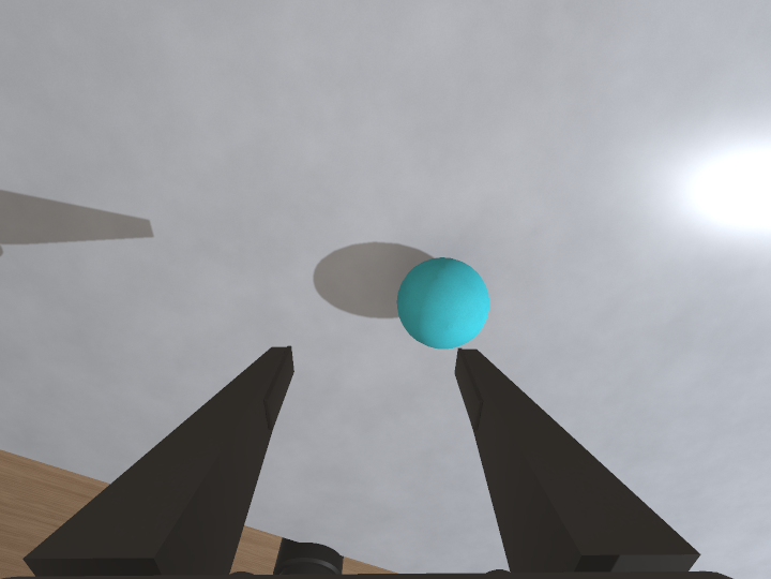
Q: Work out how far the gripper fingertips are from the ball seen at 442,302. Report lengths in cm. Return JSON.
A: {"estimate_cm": 9.6}
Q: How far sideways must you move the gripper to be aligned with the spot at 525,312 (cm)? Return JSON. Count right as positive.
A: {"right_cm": 12.9}
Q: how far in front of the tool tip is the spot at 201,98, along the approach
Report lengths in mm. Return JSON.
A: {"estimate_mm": 150}
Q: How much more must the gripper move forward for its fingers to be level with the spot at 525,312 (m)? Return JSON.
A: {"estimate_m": 0.147}
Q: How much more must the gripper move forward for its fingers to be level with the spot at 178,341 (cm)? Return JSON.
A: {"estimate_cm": 15.2}
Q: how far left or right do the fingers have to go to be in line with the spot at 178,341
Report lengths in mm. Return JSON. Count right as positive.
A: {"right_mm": -182}
